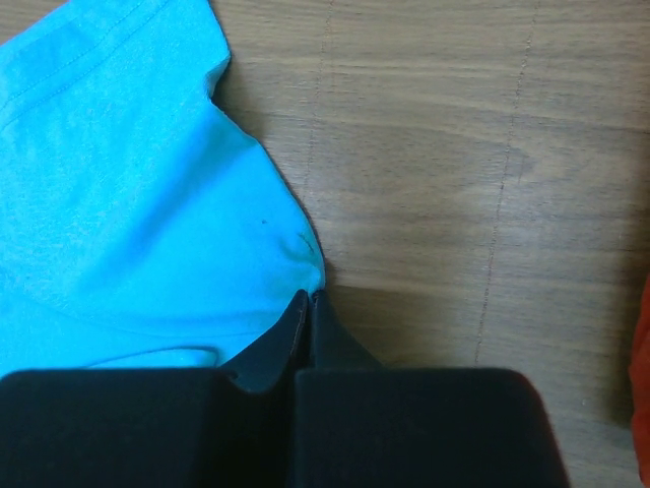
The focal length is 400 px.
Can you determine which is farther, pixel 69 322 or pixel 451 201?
pixel 69 322

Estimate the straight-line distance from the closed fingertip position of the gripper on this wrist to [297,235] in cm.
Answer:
2.4

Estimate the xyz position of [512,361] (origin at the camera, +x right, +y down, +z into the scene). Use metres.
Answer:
(0.065, 0.041, 0.139)

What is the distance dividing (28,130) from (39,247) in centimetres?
5.2

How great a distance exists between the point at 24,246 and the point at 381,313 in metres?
0.165

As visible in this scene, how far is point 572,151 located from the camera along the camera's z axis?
5.06 inches

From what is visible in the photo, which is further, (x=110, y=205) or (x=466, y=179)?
(x=110, y=205)

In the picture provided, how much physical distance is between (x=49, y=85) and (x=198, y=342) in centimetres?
12.7

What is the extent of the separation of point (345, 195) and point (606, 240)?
88 mm

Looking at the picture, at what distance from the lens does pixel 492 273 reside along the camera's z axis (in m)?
0.138

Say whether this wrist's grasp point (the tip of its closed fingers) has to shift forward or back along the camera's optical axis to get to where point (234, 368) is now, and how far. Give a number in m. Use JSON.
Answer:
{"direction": "back", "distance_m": 0.071}

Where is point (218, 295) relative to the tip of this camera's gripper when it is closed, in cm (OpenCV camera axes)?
(-3.7, 0.0, 0.9)

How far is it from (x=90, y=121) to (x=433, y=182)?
14.3 cm

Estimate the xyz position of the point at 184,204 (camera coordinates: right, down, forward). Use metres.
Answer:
(-0.056, -0.016, 0.157)

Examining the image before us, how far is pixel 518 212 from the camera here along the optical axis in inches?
5.29

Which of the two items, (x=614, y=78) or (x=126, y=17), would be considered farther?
(x=126, y=17)

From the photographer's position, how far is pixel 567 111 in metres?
0.128

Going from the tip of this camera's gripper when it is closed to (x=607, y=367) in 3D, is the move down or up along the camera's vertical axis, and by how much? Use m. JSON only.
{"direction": "down", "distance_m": 0.021}

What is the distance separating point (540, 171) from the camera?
13.1cm

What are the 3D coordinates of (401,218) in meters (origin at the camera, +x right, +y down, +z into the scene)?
(0.027, -0.010, 0.143)

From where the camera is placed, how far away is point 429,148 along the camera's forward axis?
0.139 metres

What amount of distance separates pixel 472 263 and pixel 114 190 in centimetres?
14.7

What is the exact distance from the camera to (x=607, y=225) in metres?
0.128

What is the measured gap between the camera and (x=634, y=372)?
0.123 meters

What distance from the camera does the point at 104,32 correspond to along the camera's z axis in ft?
0.530
